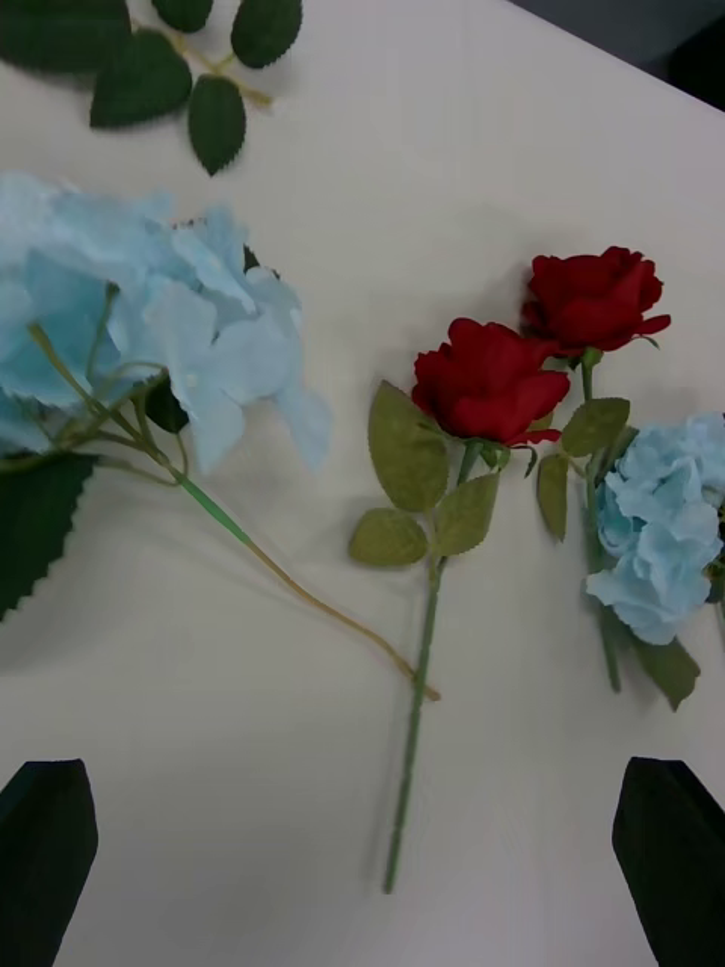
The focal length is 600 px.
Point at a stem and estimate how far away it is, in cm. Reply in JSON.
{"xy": [185, 481], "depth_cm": 26.6}
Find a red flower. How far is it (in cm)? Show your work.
Location: (491, 381)
Opposite edges: (416, 369), (565, 395)
Span in the image = √((565 − 416)² + (395 − 369)²) = 151 px
True span ≈ 8.4 cm
Depth = focal length × true span / span in the image = 600 × 8.4 / 151 = 33.4 cm
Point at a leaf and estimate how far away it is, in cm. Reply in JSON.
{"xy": [147, 76], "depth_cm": 26.4}
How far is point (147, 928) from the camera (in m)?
0.256
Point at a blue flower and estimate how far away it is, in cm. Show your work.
Location: (660, 515)
Opposite edges: (645, 641), (670, 428)
Span in the image = √((670 − 645)² + (641 − 428)²) = 214 px
True span ≈ 15.1 cm
Depth = focal length × true span / span in the image = 600 × 15.1 / 214 = 42.3 cm
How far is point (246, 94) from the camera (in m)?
0.298
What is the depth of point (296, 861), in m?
0.295
